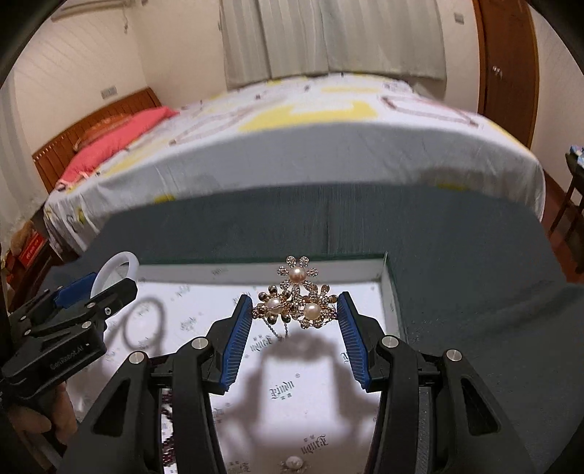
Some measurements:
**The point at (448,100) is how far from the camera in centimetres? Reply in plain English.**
The distance from the camera to the point at (448,100) is 117.3 centimeters.

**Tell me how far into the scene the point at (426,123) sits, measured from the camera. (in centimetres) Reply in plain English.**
The point at (426,123) appears at a camera distance of 27.8 centimeters.

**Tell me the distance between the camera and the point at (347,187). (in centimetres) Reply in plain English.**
The distance from the camera to the point at (347,187) is 32.6 centimeters.

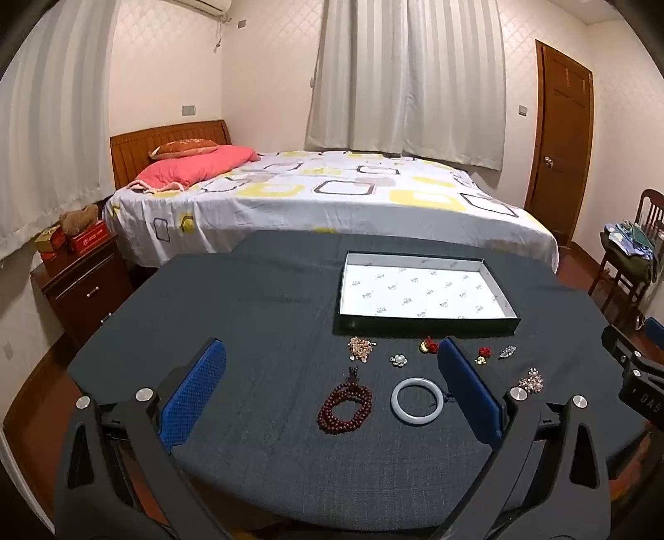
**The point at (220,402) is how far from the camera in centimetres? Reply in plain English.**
The distance from the camera to the point at (220,402) is 27.7 centimeters.

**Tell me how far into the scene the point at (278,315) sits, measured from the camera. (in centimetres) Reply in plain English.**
The point at (278,315) appears at a camera distance of 43.2 centimeters.

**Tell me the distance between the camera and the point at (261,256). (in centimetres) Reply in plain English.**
The distance from the camera to the point at (261,256) is 60.9 centimeters.

